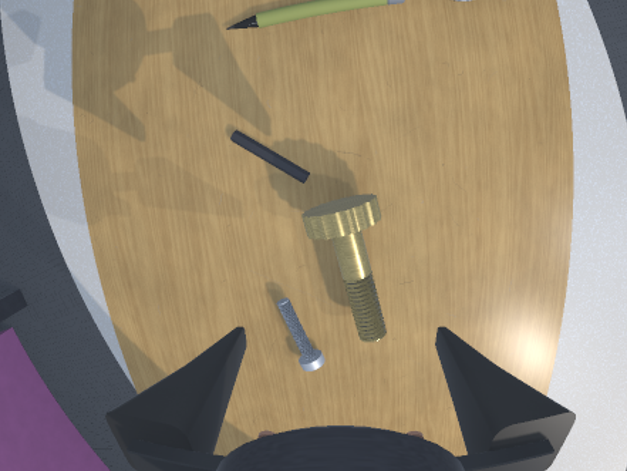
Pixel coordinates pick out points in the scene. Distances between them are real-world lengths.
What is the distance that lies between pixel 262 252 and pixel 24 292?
1.273 meters

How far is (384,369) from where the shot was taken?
0.924 ft

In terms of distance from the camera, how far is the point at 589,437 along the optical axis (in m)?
0.297

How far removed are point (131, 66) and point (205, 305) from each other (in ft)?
0.636

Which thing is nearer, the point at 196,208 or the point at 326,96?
the point at 326,96

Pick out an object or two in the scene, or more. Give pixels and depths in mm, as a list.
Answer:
- marker [322,7]: 207 mm
- bolt [351,255]: 224 mm

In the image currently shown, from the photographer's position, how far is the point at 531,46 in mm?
208

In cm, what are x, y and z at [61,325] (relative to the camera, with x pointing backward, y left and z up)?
(-104.0, 86.5, -32.2)

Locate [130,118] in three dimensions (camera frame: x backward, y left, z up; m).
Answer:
(-0.246, 0.141, 0.086)

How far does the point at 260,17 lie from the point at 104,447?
165.6 cm

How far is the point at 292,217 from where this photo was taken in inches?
10.04

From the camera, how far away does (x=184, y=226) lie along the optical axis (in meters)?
0.264

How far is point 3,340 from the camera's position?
1.015m

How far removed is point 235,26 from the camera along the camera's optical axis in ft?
0.711

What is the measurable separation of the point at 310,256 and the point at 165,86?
16.4cm

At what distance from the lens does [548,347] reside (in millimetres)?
268
